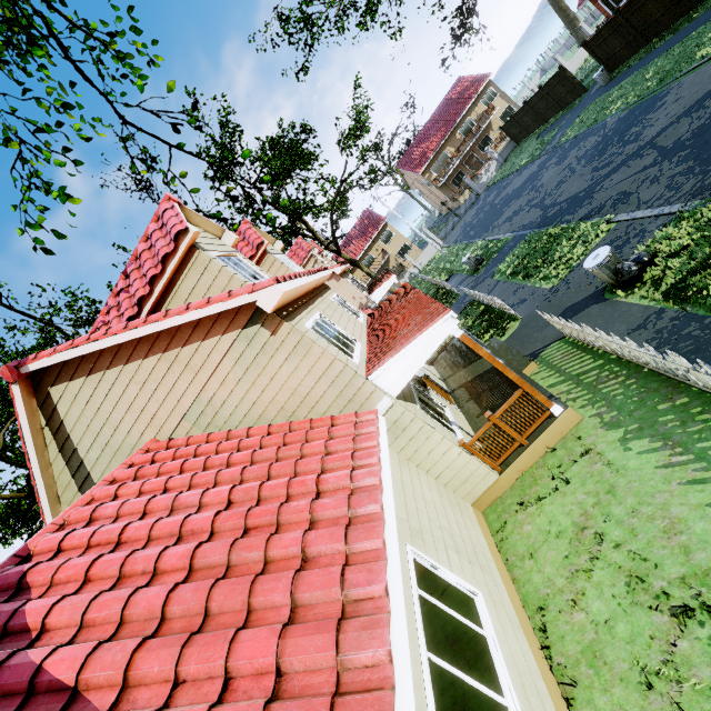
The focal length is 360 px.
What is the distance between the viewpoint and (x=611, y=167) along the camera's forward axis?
13797 mm

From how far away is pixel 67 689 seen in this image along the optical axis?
9.43 ft

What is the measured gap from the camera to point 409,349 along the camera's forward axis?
22.5 feet

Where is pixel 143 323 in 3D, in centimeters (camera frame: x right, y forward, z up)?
(-390, 655, 58)

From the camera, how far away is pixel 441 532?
5852mm

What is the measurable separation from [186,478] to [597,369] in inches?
327

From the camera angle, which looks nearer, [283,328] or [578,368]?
[283,328]

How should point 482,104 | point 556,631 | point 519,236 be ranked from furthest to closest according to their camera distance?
point 482,104
point 519,236
point 556,631

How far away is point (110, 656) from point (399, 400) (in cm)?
544

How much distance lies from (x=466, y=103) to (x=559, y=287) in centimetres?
4357

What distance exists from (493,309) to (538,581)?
1084cm

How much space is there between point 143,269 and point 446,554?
7.61 m

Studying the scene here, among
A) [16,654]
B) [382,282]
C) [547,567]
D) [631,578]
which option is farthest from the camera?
[382,282]

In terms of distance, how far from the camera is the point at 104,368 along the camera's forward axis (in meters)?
7.11

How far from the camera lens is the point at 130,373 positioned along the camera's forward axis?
712cm

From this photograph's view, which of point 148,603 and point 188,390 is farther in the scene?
point 188,390

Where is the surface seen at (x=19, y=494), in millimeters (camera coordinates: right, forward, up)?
(-18788, 19875, -7795)

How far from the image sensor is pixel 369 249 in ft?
159

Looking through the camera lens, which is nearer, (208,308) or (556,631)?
(556,631)

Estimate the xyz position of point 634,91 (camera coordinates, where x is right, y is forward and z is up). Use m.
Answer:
(13.08, 16.64, 12.35)

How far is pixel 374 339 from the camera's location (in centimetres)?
938

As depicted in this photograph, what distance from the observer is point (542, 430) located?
720 centimetres

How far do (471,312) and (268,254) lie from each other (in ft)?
31.4
